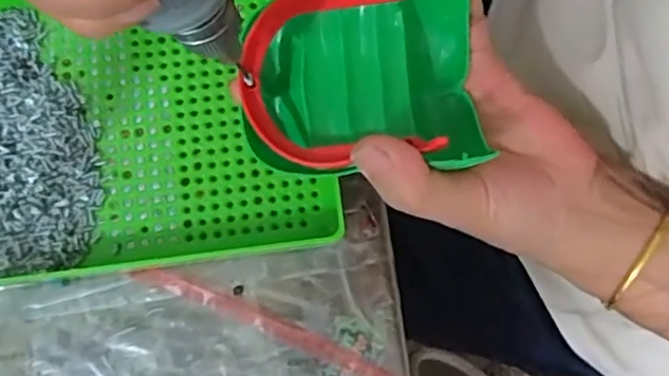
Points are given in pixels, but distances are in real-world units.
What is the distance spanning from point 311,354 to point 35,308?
0.136 m

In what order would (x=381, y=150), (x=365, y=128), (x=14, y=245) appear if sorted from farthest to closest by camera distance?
(x=14, y=245) > (x=365, y=128) > (x=381, y=150)

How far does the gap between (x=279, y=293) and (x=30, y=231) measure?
0.395 ft

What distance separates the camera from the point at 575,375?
1.452ft

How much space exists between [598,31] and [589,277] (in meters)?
0.116

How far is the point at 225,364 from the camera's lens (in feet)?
1.027

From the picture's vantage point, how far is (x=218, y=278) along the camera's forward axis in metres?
0.321

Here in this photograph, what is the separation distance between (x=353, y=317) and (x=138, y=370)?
4.14 inches

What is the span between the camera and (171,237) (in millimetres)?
314

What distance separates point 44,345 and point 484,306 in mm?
281

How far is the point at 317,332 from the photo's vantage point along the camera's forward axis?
0.317 meters

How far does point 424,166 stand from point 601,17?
0.442 feet

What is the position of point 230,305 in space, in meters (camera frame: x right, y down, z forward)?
(-0.050, 0.057, 0.318)

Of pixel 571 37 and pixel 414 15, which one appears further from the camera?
pixel 571 37

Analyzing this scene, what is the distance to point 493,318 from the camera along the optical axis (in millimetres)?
453

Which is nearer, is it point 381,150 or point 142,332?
point 381,150

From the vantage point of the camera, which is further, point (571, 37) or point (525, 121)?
point (571, 37)

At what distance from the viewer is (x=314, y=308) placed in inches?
12.58

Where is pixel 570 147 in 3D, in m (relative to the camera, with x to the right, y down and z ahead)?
(0.103, -0.018, 0.272)

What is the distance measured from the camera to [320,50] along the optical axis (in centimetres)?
26.5

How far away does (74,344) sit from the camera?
1.041 ft

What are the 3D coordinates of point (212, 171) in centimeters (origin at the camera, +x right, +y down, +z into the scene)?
(-6.0, -0.9, 32.0)

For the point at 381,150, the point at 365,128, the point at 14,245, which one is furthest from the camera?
the point at 14,245
